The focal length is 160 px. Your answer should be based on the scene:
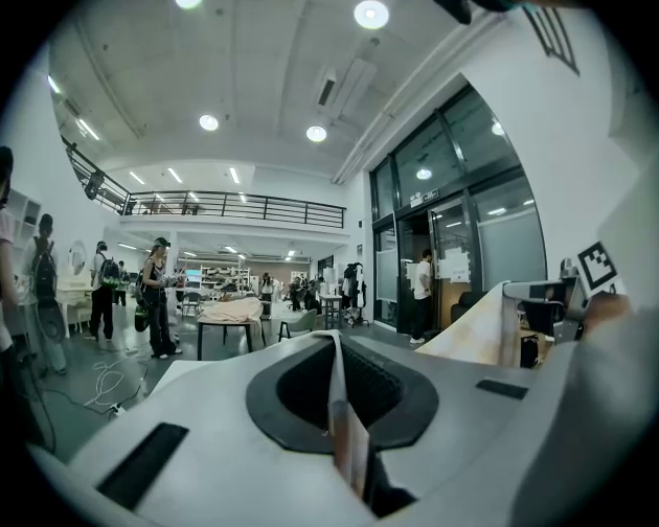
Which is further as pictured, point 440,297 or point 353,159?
point 353,159

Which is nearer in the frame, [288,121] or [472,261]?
[472,261]

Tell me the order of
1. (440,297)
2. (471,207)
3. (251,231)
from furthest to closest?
(251,231) > (440,297) > (471,207)

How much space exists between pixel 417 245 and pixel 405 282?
2.703 feet

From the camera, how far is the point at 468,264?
1.85 m

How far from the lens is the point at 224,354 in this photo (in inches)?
76.03

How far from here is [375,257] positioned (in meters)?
4.13

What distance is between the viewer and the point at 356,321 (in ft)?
12.88

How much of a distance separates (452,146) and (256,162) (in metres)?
5.18

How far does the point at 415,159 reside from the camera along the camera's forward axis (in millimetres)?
2815

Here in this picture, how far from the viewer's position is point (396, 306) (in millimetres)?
3363

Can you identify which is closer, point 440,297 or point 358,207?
point 440,297

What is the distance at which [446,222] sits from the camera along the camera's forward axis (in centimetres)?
222.5

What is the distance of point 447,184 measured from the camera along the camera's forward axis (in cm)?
208.6

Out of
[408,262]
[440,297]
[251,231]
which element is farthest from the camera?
[251,231]

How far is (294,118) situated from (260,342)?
5.84m

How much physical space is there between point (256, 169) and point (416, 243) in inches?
205.90

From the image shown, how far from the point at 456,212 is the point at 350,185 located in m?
3.68

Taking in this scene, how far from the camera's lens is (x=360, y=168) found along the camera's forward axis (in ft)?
14.32

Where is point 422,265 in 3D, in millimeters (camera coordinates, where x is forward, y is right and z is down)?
(2525, 1622, 34)

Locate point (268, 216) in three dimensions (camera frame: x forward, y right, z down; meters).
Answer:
(4.530, -1.871, -1.416)

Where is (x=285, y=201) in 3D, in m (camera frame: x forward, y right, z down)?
(4.644, -1.398, -1.948)

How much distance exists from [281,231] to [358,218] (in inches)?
88.58
